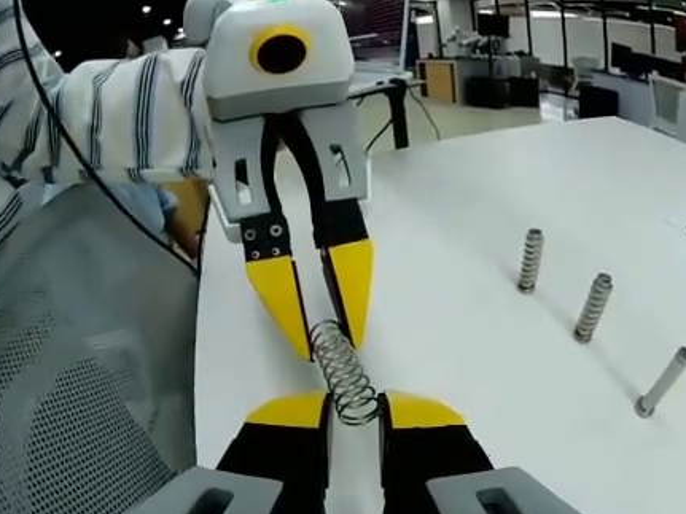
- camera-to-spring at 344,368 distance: 13.0 cm
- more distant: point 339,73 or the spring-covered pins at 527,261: The spring-covered pins at 527,261
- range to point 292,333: 13.9 cm
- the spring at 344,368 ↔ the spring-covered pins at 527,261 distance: 19.2 cm
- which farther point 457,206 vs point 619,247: Point 457,206
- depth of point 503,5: 439.2 cm
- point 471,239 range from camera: 33.9 cm
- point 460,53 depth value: 442.9 cm
